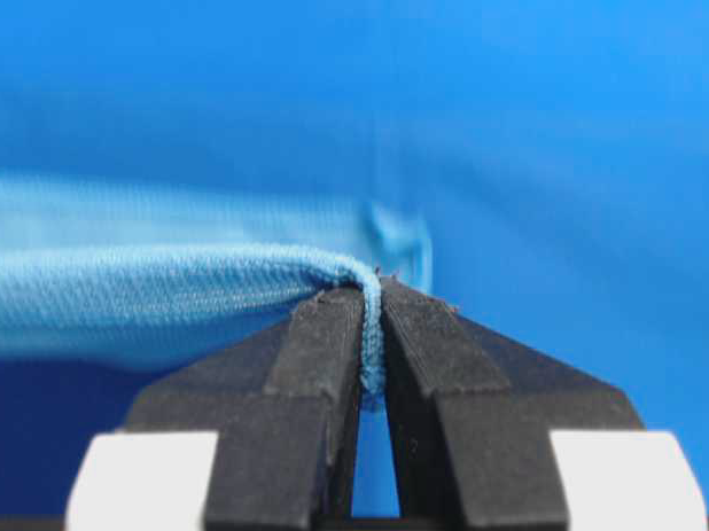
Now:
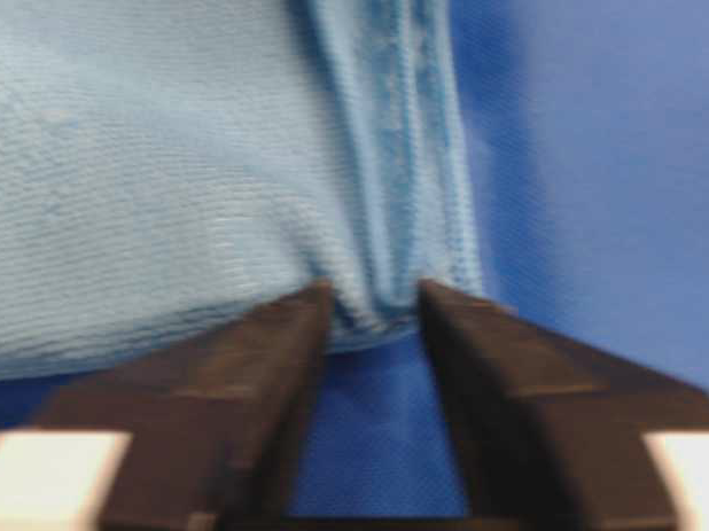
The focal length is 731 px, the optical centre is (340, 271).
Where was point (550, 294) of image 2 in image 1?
out of view
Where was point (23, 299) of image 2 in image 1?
out of view
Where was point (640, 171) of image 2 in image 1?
out of view
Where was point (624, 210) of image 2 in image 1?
out of view
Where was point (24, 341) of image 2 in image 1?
out of view
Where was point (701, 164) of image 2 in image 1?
out of view
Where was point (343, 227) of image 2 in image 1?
out of view
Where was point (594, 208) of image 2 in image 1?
out of view
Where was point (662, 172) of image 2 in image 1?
out of view
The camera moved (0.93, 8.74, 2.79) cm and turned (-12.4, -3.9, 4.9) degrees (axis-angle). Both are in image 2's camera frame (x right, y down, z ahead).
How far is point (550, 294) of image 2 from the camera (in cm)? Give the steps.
In image 1: out of view, so can't triangulate
Depth by eye ≈ 17.7 cm
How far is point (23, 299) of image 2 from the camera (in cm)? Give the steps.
In image 1: out of view, so can't triangulate
Depth by eye ≈ 16.7 cm
